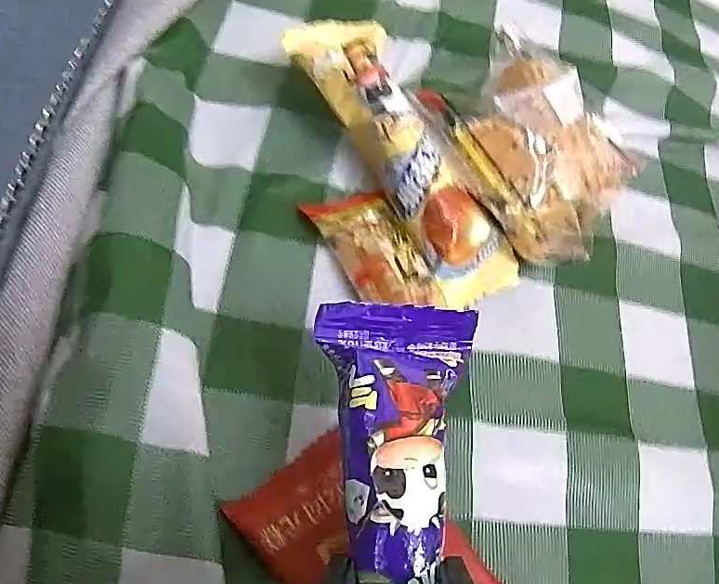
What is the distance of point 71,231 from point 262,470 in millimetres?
96

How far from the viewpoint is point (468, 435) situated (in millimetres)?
213

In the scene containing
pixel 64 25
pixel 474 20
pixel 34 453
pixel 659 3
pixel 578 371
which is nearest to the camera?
pixel 34 453

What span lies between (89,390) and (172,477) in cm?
3.1

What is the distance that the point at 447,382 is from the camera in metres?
0.150

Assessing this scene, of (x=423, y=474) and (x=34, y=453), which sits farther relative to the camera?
(x=34, y=453)

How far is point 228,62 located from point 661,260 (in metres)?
0.196

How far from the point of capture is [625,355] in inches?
9.56

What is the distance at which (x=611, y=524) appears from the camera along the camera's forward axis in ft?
0.680

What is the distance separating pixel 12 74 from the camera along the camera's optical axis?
0.170 m

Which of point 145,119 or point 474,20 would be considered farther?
point 474,20

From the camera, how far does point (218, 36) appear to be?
27.5 cm

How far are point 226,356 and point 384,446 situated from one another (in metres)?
0.083

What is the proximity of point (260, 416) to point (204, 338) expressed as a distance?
0.031 meters

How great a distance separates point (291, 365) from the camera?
213 millimetres

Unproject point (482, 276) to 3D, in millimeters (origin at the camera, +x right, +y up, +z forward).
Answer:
(42, 6, 237)

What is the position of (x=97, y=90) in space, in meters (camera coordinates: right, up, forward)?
(-0.095, 0.076, 0.233)

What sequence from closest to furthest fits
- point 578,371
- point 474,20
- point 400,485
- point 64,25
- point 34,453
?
point 400,485 < point 34,453 < point 64,25 < point 578,371 < point 474,20

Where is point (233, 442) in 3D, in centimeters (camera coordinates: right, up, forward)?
(-3.7, -4.3, 19.7)

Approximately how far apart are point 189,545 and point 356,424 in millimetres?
56

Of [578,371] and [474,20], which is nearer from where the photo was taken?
[578,371]

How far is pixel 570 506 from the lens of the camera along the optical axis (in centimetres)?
20.8

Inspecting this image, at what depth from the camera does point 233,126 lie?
25.6cm
